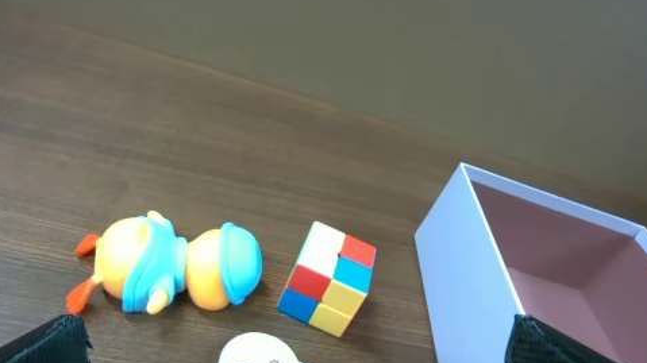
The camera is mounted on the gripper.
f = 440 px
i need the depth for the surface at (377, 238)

Roughly 418 mm

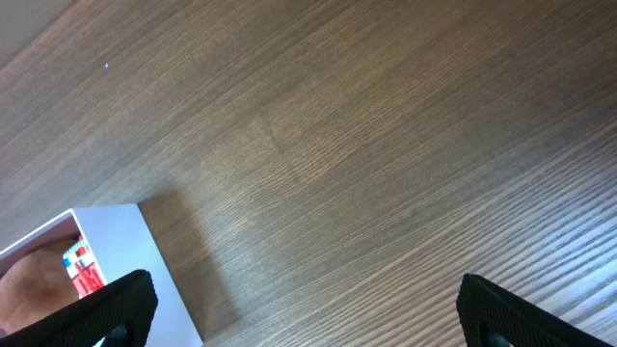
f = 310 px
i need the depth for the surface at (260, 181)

Roughly 364 mm

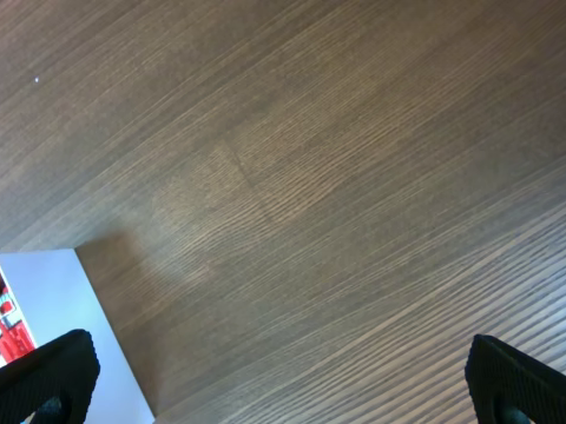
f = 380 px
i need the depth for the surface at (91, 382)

Roughly 93 mm

